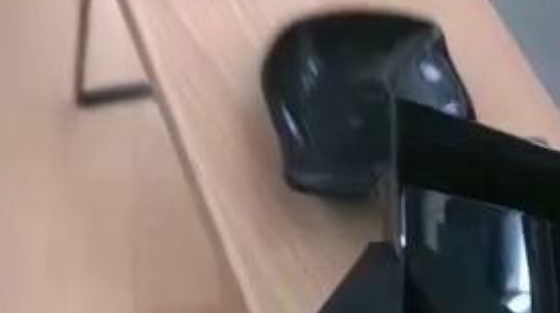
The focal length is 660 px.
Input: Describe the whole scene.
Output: A glossy black dish sits on a light wooden tabletop, with black gripper parts covering the lower right of the view. To the left, beyond the table's edge, there is a light brown floor and a thin dark metal frame. The picture is somewhat blurry.
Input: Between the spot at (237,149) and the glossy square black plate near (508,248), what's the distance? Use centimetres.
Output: 15.0 cm.
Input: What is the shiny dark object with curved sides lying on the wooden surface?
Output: A black plate or shallow dish
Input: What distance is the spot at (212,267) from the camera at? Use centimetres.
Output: 39.5 cm.
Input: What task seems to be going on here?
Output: The gripper seems to be reaching for or placing a dish on a table.
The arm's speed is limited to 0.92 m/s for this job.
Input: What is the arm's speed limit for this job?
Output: 0.92 m/s
